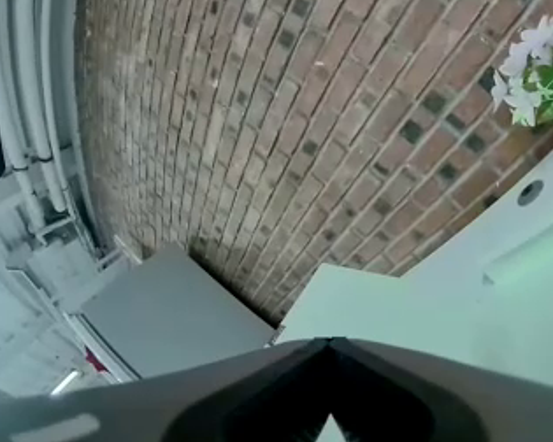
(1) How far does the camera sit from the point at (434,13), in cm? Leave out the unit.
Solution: 34.2
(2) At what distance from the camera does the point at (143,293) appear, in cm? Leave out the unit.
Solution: 102.9
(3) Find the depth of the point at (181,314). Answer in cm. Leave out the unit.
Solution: 103.4
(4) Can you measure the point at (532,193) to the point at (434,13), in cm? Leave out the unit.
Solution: 36.9
